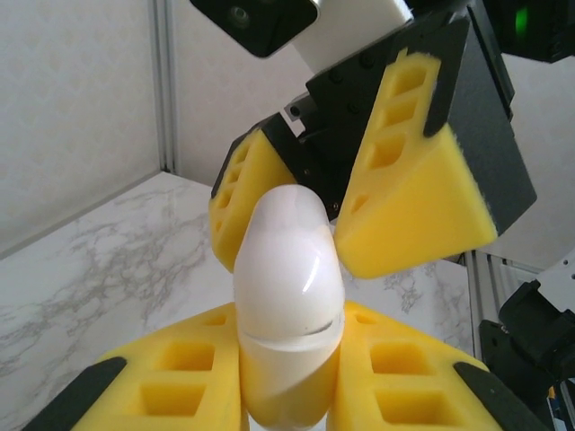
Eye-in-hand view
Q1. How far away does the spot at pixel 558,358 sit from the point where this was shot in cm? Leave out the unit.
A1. 36.9

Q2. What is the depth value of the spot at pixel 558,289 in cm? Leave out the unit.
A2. 37.1

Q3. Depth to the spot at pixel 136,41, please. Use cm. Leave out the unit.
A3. 69.9

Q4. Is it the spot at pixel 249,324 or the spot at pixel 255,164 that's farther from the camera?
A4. spot at pixel 255,164

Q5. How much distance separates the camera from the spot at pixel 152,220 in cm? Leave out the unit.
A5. 67.3

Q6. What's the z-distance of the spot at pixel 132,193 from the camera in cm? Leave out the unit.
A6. 74.8

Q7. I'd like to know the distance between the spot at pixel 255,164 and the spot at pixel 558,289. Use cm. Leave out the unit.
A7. 38.9

